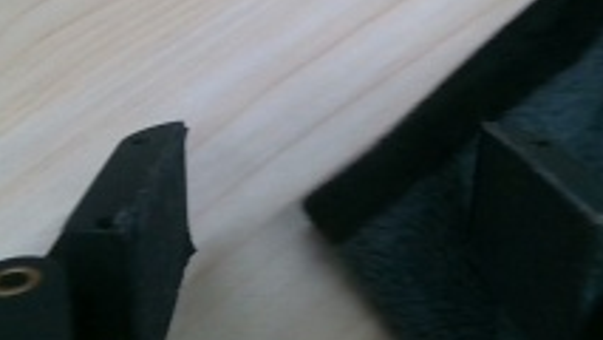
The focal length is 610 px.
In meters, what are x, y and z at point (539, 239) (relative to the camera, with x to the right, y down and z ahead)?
(0.030, 0.009, 0.080)

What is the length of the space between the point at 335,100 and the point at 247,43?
25 mm

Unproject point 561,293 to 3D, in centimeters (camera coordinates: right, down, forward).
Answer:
(3.1, 1.5, 7.6)

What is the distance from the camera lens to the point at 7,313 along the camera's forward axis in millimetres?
62

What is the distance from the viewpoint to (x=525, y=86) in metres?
0.117

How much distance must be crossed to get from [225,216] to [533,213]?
0.197ft

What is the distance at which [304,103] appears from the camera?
0.133 metres

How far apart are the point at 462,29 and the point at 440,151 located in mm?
49

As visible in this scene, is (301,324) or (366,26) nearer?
(301,324)

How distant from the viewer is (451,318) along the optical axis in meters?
0.093

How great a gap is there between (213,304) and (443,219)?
4.4 centimetres

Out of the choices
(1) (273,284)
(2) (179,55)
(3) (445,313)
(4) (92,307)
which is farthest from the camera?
(2) (179,55)

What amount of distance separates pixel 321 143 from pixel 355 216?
0.091 feet

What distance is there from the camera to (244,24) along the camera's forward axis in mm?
142

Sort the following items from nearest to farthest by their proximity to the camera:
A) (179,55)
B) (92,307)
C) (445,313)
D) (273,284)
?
1. (92,307)
2. (445,313)
3. (273,284)
4. (179,55)

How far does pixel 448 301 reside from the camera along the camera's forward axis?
0.093 meters

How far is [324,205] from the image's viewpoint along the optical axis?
0.120 metres

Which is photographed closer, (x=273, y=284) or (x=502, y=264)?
(x=502, y=264)

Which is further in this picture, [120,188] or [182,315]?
[182,315]

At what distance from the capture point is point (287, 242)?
0.119 metres

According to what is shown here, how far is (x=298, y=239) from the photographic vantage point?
11.9cm

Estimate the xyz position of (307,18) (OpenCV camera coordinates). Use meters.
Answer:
(0.001, -0.036, 0.143)
